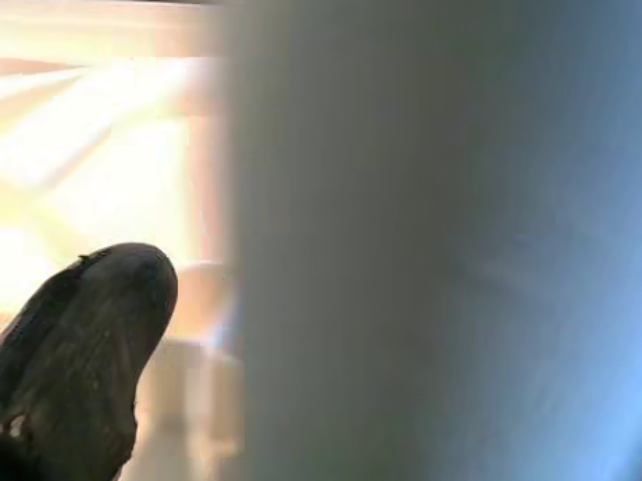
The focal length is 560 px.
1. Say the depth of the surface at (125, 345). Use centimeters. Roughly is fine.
7
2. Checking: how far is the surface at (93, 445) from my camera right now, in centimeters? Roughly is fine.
7
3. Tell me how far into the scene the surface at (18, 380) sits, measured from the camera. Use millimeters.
60
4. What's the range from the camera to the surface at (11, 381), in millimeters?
60
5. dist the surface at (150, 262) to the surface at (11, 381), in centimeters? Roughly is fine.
4
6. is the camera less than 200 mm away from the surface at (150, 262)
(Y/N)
Y
